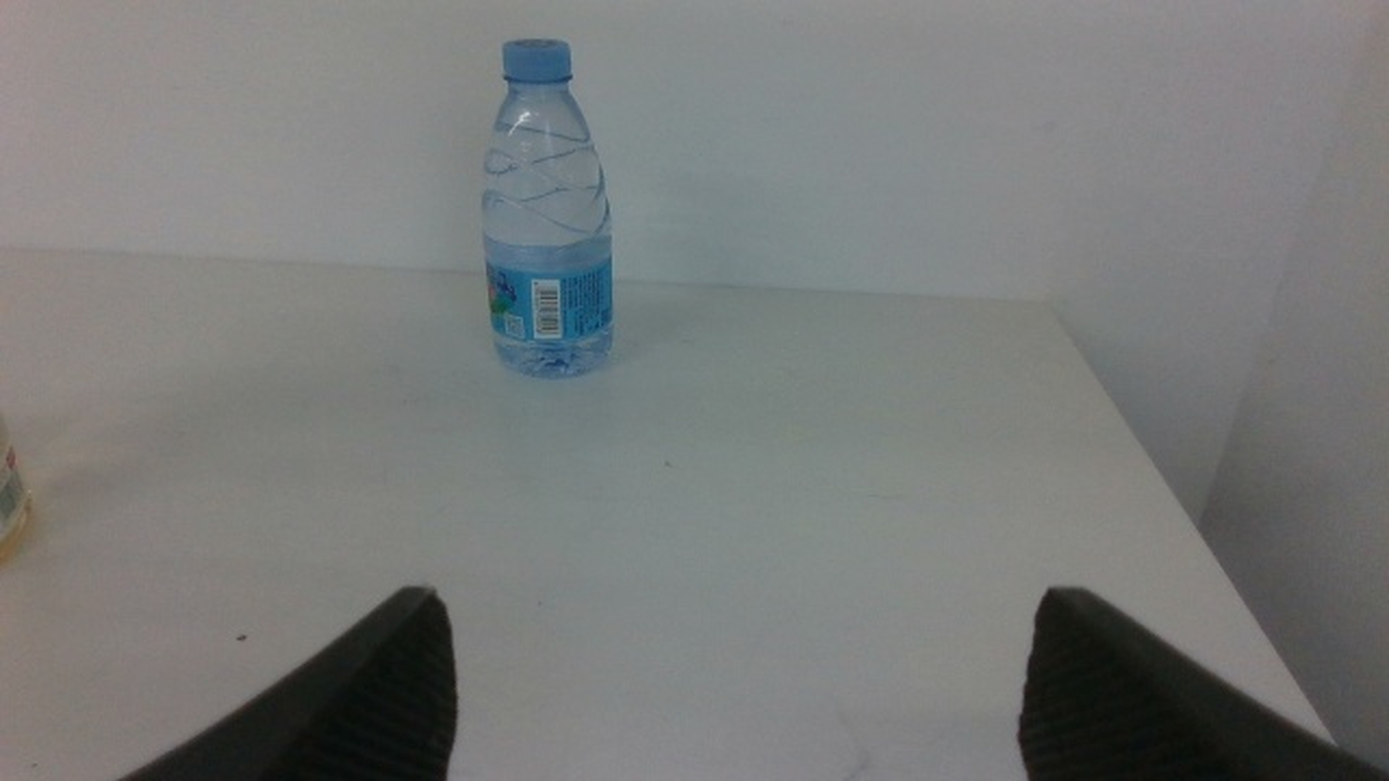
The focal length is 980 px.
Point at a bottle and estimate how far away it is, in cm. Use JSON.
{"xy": [548, 220], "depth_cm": 48.5}
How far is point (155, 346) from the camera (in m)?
0.540
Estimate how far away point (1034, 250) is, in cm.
63.7
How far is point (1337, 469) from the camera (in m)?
0.573
